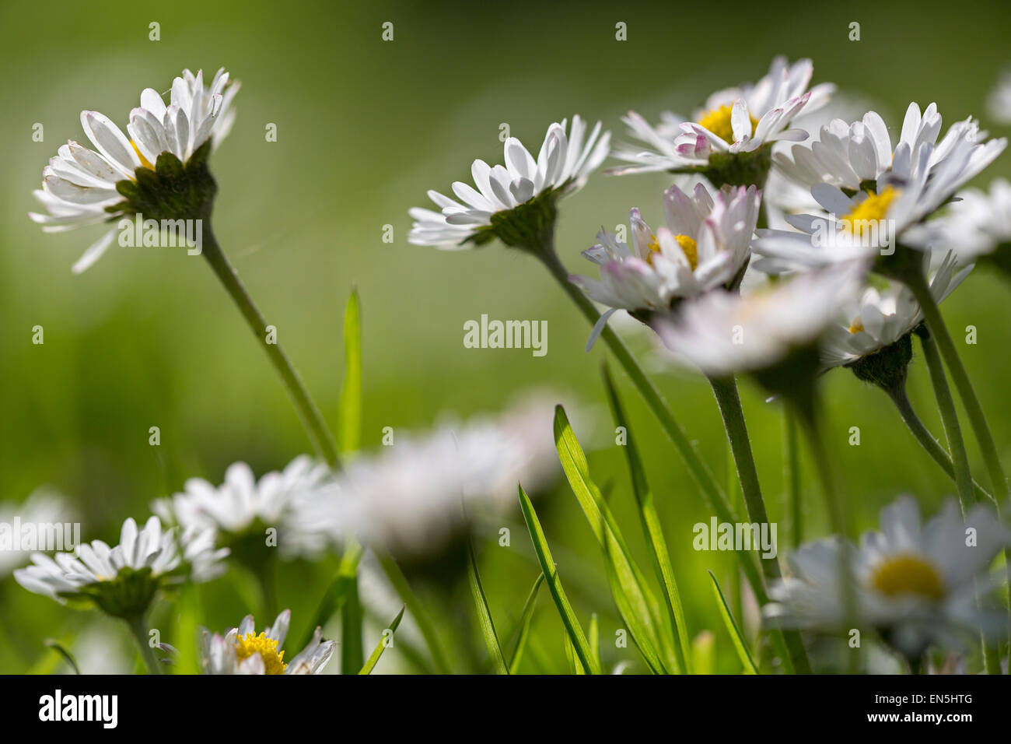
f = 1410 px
1. Figure out whether the green flower stem at (657, 409) or the yellow flower center at (907, 577) is nearer the camera.
The yellow flower center
2. Checking: how far is the blade of grass at (652, 527) from my camera right now in cm?
About 14.9 centimeters
3. If you measured straight from the green flower stem at (657, 409) to the blade of grass at (652, 527) with a ruler, what would you get in cm?
About 1.4 centimeters
